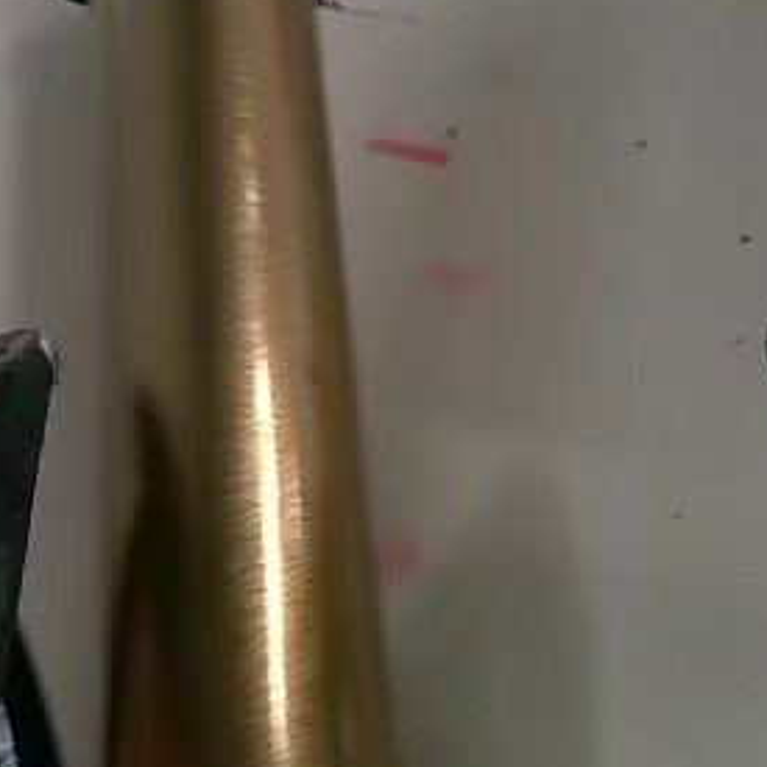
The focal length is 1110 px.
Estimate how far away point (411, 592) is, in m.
0.124
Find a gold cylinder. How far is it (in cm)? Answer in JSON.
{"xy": [252, 765], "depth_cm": 9.9}
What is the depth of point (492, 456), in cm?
13.0
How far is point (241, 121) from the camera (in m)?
0.126
